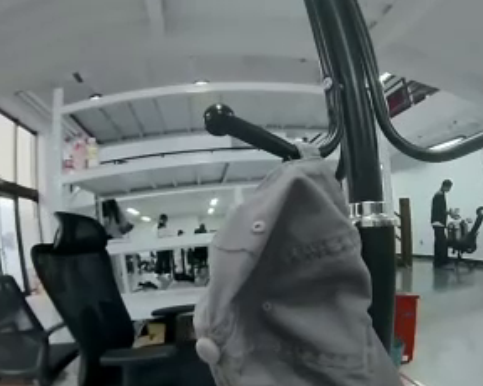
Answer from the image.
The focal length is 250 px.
- distance camera the surface at x=279, y=334
In centimetres, please. Round it.
- It's about 13 centimeters away.
- Give the 3D distance separating the surface at x=319, y=131 and the coat rack located at x=342, y=110. In centimetres, please. Round it.
- Around 209 centimeters.
- What's the depth to the surface at x=423, y=88, in centimetres? Round it.
- It's about 388 centimeters away.
- Which is nearest the camera out of the coat rack located at x=342, y=110 and the cap located at x=297, y=301?
- The cap sits closer.
- What distance separates the surface at x=22, y=200 from the camera, in centimetres? Round it.
- That's 453 centimeters.
- depth of the surface at x=275, y=208
In centimetres, please. Round it.
- Roughly 14 centimeters.
- The surface at x=373, y=153 closer than 11 centimeters to the lens?
- No
